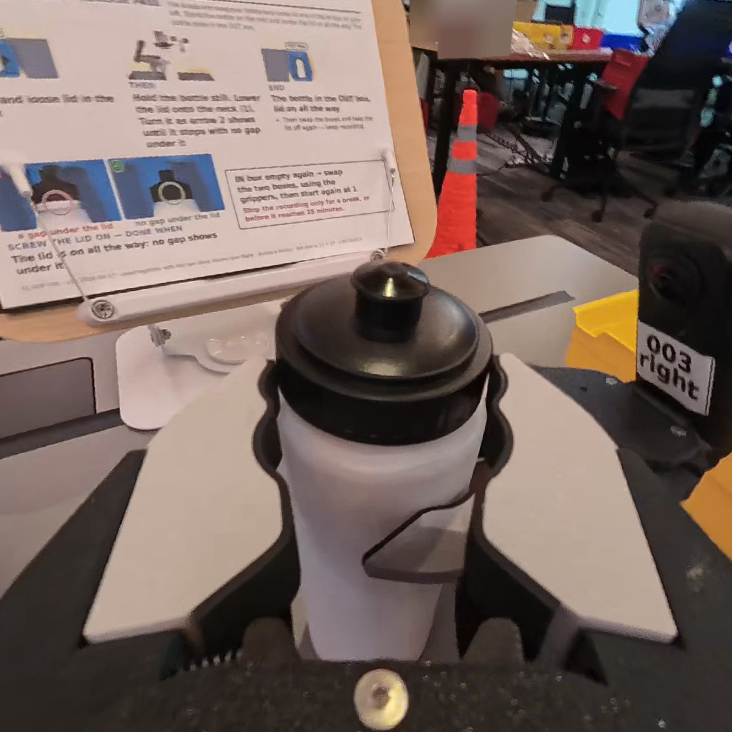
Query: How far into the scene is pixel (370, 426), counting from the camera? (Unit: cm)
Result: Roughly 11 centimetres.
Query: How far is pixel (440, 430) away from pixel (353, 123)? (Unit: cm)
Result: Straight line: 31 centimetres.
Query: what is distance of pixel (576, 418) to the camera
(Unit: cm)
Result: The depth is 10 centimetres.
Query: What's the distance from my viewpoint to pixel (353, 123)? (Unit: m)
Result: It's 0.36 metres away.
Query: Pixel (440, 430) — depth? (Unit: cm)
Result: Estimated at 12 centimetres.
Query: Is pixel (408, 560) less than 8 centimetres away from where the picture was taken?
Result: No.
